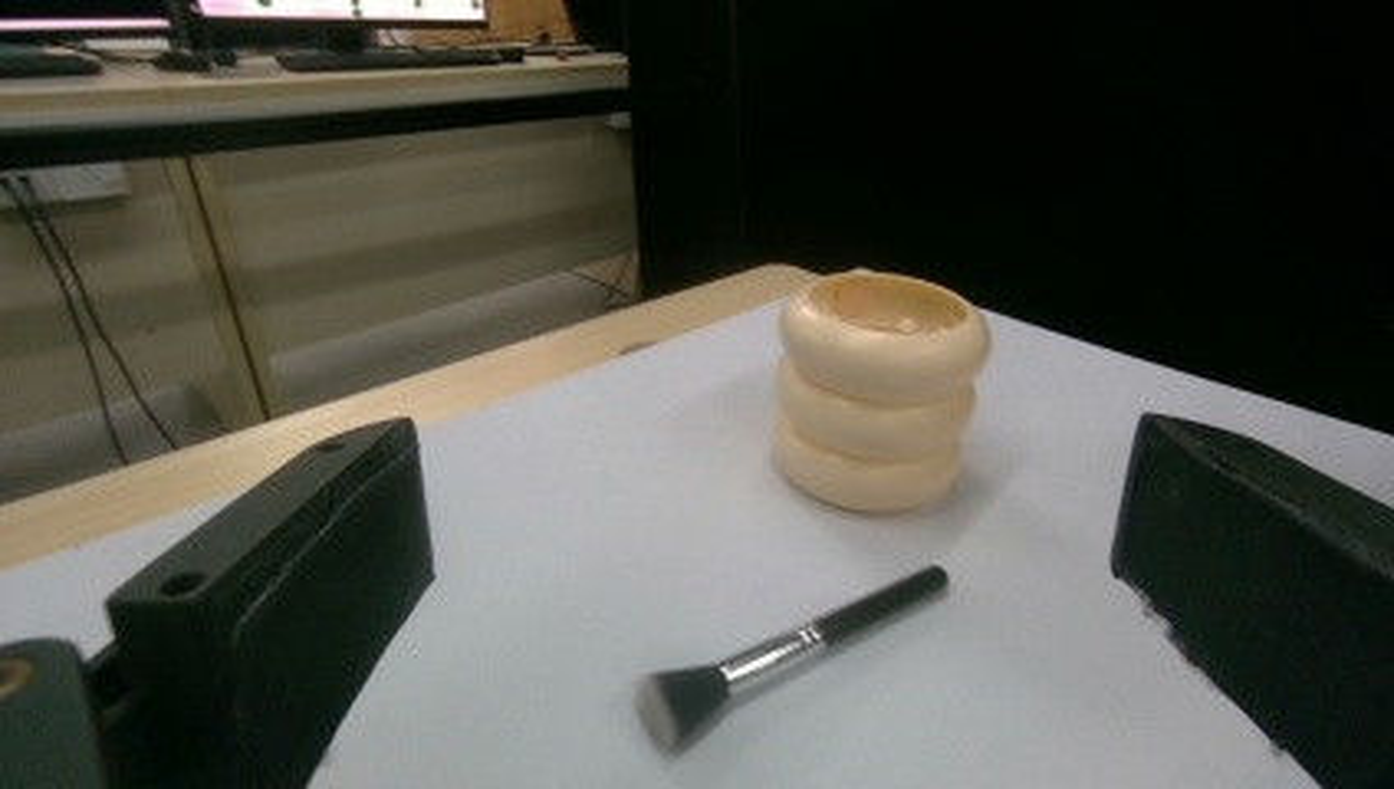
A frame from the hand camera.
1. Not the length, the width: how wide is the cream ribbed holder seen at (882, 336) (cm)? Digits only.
9.4
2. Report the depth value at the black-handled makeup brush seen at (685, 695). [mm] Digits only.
248
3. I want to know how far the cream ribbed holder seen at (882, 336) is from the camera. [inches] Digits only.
12.5
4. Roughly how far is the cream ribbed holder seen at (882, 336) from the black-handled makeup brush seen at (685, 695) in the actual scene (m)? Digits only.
0.172
